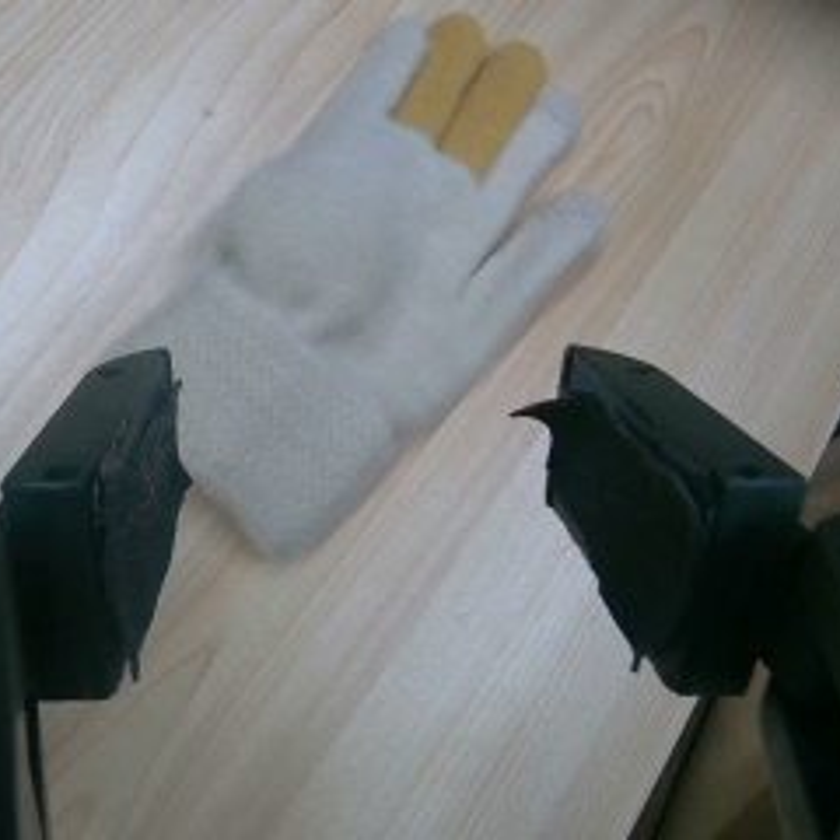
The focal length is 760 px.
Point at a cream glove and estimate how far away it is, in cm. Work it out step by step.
Position in the image: (362, 288)
Opposite edges: (258, 171), (473, 372)
Span in the image = √((473 − 258)² + (372 − 171)²) = 294 px
Real span ≈ 9.0 cm
Depth = focal length × real span ÷ span in the image = 760 × 9.0 ÷ 294 = 23.3 cm
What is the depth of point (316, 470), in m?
0.212
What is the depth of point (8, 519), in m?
0.076
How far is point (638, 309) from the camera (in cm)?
26.0
